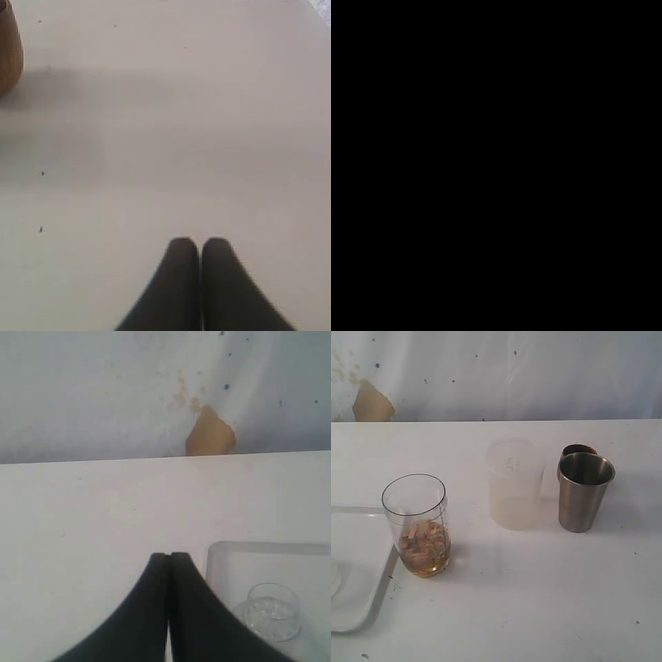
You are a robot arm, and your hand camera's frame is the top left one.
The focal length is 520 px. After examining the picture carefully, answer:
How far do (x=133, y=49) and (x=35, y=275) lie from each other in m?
0.35

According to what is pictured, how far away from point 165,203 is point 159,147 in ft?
0.25

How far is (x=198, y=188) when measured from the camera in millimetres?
422

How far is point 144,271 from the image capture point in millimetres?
347

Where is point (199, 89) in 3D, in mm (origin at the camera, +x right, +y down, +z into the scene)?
(36, -80, 554)

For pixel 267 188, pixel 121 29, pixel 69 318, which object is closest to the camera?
pixel 69 318

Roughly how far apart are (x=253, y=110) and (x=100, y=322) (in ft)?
0.96

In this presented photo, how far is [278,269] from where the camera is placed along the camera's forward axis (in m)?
0.36

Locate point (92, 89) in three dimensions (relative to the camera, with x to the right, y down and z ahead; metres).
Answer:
(-0.073, -0.077, 0.534)

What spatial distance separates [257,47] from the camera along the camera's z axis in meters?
0.66

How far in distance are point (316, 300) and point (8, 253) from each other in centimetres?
20.4

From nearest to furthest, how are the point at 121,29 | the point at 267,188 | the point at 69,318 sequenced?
the point at 69,318 → the point at 267,188 → the point at 121,29

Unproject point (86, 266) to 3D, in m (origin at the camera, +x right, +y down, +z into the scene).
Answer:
(-0.051, 0.066, 0.348)

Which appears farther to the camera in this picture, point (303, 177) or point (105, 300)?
point (303, 177)

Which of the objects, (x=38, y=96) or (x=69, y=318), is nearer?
(x=69, y=318)

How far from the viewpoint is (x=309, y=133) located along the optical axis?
502mm

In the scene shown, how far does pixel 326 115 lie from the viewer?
0.53 meters

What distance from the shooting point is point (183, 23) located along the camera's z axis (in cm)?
70.0

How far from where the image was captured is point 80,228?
376mm

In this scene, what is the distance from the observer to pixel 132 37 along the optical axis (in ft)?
2.13

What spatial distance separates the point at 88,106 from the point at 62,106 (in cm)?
2.5

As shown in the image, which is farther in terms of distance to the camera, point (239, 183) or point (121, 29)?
point (121, 29)

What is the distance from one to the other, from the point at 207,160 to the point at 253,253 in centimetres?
11.0
